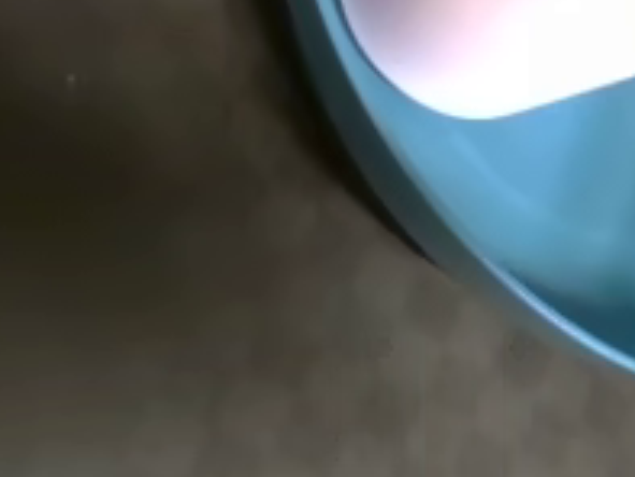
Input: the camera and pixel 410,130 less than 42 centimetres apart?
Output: yes
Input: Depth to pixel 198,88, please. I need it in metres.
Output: 0.218 metres
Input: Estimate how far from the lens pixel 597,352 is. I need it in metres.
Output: 0.180 metres
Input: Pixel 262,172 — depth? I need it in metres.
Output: 0.219 metres
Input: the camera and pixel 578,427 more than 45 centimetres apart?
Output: no
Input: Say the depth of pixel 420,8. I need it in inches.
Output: 7.7 inches
